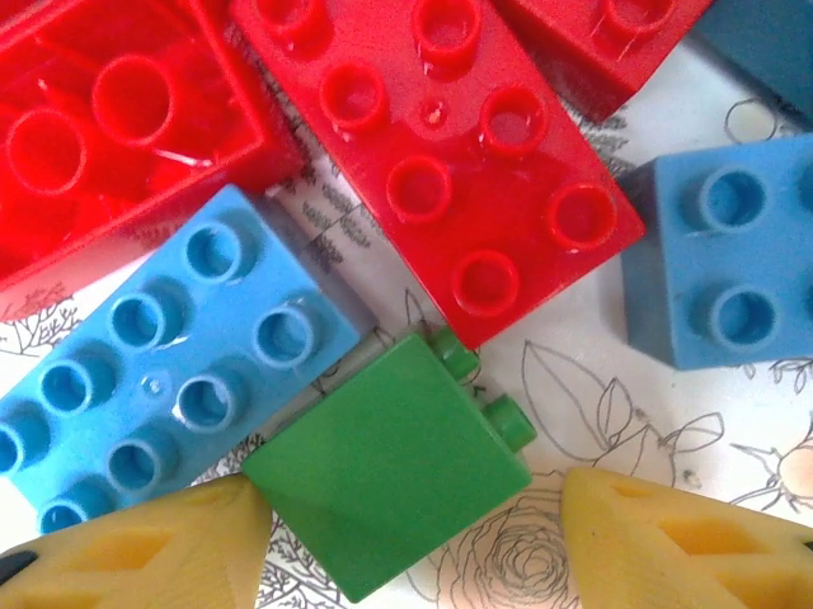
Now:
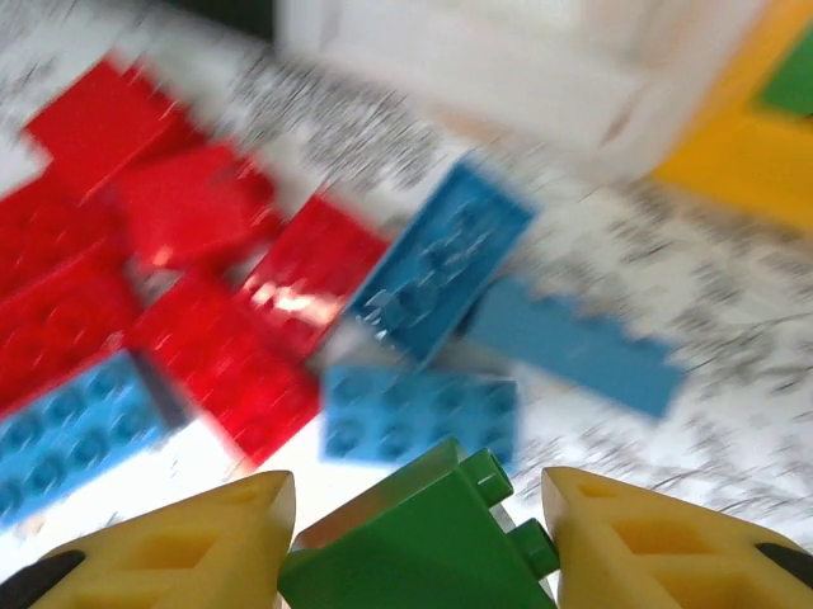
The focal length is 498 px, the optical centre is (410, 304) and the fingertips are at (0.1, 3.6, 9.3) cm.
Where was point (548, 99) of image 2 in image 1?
out of view
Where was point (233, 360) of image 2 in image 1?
[450, 102]
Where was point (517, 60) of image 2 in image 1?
out of view
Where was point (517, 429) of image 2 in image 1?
out of view
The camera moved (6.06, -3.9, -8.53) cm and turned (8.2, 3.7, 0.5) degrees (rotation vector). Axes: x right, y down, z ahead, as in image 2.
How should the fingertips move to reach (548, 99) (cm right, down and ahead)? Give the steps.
In image 1: out of view, so can't triangulate
Depth ≈ 14.3 cm
Right of the camera = (x - centre x) * depth / focal length = (548 - 410) * 14.3 / 498 = 4.0 cm
Down from the camera = (y - centre y) * depth / focal length = (99 - 304) * 14.3 / 498 = -5.9 cm
Offset = (right, down, depth) - fingertips = (4.0, -5.9, 14.3) - (0.1, 3.6, 9.3) = (3.9, -9.5, 5.0) cm
Between the fingers? no
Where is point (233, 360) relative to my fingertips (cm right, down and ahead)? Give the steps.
In image 1: (450, 102)
Lens distortion: small
Without the rotation = (450, 102) rotated by (-8.2, -3.7, -0.5) degrees = (415, 181)
Shift in x = 415 - 233 = 182 px
Pixels from centre = 415 - 410 = 5 px
Depth = (focal length * move right - pixels from centre * move ahead) / shift = (498 * 6.06 - 5 * (-8.53)) / 182 = (3017.88 - (-42.65)) / 182 = 3060.53 / 182 = 16.8 cm
Right of the camera = (x - centre x) * depth / focal length = (233 - 410) * 16.8 / 498 = -6.0 cm
Down from the camera = (y - centre y) * depth / focal length = (360 - 304) * 16.8 / 498 = 1.9 cm
Offset = (right, down, depth) - fingertips = (-6.0, 1.9, 16.8) - (0.1, 3.6, 9.3) = (-6.1, -1.7, 7.5) cm
Between the fingers? no
